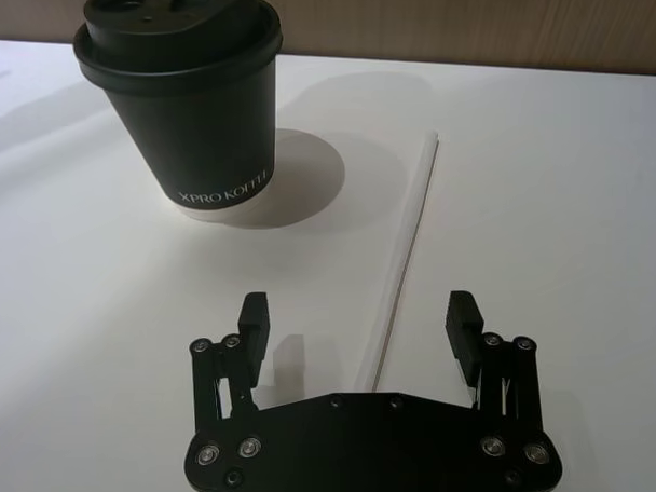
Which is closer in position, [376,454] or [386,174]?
[376,454]

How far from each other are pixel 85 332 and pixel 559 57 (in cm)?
38.6

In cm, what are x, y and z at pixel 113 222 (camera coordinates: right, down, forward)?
(-12.7, -1.4, 25.2)

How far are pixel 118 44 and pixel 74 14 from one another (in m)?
0.266

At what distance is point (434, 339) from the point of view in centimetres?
20.0

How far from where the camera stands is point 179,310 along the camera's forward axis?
0.213m

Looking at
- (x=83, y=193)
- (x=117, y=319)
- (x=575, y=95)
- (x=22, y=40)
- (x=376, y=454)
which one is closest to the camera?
(x=376, y=454)

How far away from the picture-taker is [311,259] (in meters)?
0.232

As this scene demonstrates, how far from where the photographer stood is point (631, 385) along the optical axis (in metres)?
0.184

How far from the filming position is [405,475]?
0.101 metres

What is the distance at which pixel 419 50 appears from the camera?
0.351 m

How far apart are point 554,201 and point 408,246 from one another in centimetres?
10.0

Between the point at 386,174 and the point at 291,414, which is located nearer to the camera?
the point at 291,414

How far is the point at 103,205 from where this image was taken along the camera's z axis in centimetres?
26.2

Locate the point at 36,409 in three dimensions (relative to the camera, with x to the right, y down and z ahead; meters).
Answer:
(-0.126, 0.070, 0.181)

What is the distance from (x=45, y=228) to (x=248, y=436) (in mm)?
210

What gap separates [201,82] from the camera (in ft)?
0.566

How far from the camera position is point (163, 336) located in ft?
0.668

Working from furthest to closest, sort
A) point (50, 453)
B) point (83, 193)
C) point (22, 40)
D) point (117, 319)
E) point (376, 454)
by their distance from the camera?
point (22, 40), point (83, 193), point (117, 319), point (50, 453), point (376, 454)

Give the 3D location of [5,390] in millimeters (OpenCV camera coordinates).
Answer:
(-143, 64, 188)

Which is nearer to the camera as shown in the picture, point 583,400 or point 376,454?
point 376,454

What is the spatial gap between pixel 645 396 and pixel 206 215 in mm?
233

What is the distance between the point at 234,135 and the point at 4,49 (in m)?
0.332
